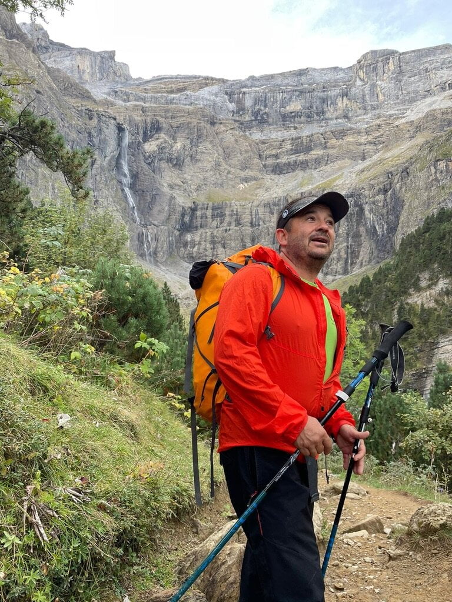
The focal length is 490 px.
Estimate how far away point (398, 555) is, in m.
4.328
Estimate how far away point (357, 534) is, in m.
4.992
